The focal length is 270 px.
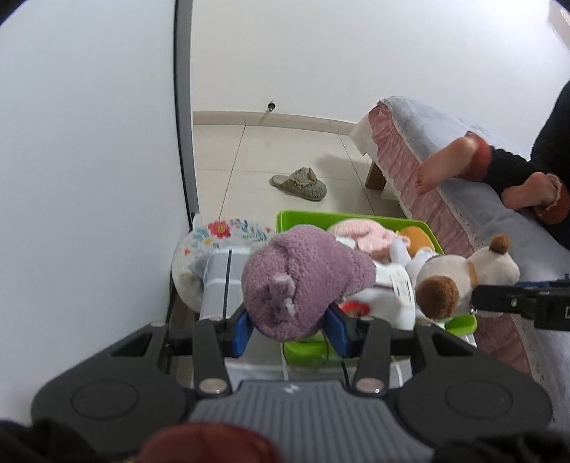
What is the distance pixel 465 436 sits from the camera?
39 mm

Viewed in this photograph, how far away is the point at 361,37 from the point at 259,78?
0.629 meters

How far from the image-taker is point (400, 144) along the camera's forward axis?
2.642 feet

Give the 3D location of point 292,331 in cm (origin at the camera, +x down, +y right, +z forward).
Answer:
(3.5, 0.0, 12.3)

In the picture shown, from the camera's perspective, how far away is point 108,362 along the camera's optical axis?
6.2 cm

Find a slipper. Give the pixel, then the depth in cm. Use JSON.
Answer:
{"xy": [299, 183], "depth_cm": 105.7}

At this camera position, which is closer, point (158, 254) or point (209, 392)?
point (209, 392)

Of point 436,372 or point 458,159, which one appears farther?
point 458,159

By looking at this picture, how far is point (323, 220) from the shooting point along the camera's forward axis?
0.366 metres

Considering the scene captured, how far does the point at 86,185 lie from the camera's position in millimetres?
213

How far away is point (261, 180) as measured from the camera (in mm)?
1093

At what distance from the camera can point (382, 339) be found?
8.6 centimetres

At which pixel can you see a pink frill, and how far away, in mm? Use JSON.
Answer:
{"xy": [399, 155], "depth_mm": 818}

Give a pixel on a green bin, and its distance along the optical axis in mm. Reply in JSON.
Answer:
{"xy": [459, 322], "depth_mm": 295}

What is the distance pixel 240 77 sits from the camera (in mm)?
1256

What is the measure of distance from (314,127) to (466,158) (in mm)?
1201

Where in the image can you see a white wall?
(89, 142)

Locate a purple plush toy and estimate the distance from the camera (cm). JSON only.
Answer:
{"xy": [303, 281], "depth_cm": 12.1}

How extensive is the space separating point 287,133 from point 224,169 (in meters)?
0.546

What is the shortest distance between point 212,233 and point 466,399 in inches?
22.87

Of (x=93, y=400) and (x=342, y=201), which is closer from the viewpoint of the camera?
(x=93, y=400)

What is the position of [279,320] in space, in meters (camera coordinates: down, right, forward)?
(0.029, -0.006, 0.123)
